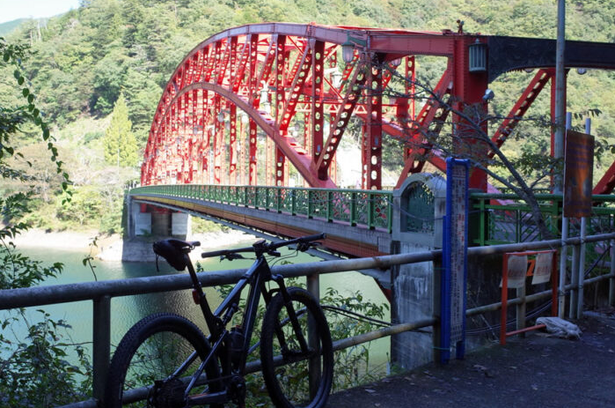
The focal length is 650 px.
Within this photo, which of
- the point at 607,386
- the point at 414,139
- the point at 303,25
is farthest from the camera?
the point at 303,25

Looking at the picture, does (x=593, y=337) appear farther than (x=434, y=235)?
No

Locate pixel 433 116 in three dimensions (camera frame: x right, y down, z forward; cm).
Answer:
(223, -155, 1172)

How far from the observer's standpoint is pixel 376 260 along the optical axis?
14.8 feet

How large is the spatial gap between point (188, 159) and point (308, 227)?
104 ft

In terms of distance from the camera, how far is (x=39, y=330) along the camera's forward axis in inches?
244

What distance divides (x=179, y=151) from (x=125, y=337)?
4646 cm

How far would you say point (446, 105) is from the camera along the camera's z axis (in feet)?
34.4

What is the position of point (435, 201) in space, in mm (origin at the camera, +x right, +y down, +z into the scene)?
(1180, -26, 6101)

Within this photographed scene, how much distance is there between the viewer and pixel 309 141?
2211 centimetres

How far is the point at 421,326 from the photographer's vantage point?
5.11 meters

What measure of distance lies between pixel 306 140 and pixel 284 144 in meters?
1.14

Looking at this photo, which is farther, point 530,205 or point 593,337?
point 530,205

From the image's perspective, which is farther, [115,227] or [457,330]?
[115,227]

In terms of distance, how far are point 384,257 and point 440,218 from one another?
1582mm

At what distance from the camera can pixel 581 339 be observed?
6.44 meters

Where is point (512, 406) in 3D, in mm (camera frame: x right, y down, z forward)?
(1323, 1312, 4342)

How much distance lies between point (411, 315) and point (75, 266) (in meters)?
37.8

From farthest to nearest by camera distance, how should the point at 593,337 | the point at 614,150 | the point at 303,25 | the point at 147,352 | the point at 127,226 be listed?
the point at 127,226, the point at 303,25, the point at 614,150, the point at 593,337, the point at 147,352

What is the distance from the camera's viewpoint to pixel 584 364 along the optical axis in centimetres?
554

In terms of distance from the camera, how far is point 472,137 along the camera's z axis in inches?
433

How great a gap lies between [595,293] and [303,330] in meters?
5.82

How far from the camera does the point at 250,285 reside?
135 inches
